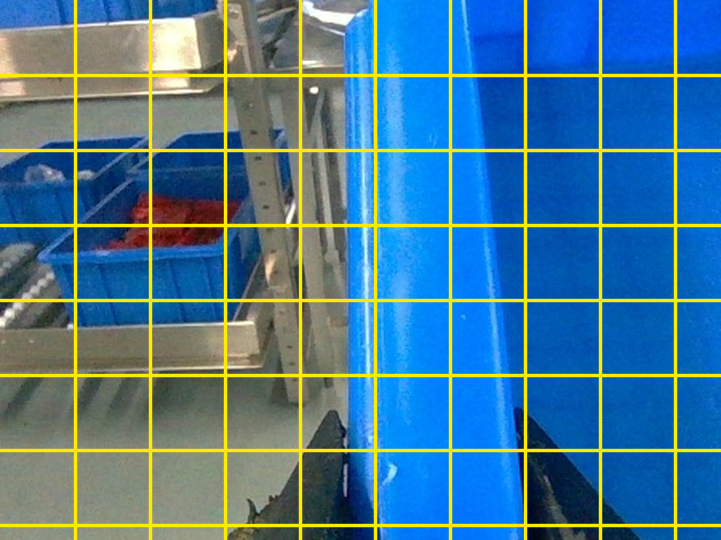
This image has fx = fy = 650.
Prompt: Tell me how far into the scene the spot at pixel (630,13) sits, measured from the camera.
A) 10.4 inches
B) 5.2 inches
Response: A

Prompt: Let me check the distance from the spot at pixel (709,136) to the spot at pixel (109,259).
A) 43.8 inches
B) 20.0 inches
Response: A

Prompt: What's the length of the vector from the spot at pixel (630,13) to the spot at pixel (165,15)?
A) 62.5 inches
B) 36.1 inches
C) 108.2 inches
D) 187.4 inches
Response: B

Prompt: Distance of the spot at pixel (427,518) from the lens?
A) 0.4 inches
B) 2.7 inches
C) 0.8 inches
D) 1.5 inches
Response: B

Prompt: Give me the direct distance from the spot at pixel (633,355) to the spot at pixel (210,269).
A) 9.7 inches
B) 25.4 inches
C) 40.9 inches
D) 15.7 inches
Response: C

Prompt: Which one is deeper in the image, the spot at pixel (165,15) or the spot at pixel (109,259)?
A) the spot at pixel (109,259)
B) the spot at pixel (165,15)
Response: A

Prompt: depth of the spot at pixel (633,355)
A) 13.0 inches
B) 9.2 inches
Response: B

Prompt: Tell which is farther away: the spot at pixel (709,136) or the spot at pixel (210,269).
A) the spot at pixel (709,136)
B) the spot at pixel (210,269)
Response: B

